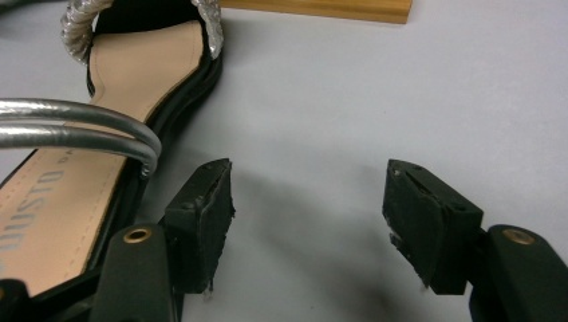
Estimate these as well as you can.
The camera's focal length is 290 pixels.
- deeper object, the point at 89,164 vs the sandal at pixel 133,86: The sandal at pixel 133,86.
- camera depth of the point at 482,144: 12.6 centimetres.
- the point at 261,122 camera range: 15.2 centimetres.
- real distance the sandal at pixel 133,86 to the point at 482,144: 16.9 centimetres.
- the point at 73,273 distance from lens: 7.7 centimetres.
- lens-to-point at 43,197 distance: 9.0 centimetres.
